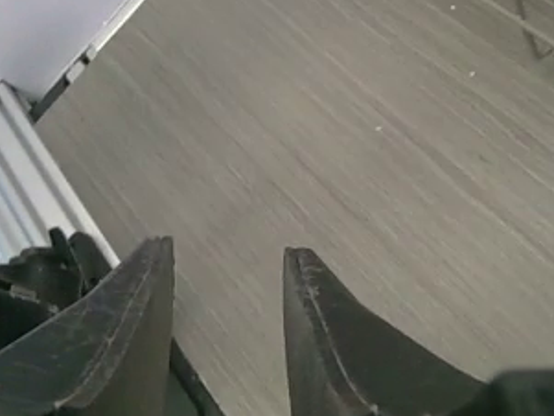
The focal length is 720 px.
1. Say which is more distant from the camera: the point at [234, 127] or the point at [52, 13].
The point at [52, 13].
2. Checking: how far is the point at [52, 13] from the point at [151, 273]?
Roughly 624 mm.
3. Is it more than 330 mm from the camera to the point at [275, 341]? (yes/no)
Yes.
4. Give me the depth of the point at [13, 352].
Roughly 87 mm.
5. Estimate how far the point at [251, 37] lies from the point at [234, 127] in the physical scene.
Roughly 79 mm.
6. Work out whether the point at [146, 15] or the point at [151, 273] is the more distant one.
The point at [146, 15].
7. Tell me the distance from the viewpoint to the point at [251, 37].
Roughly 587 mm.
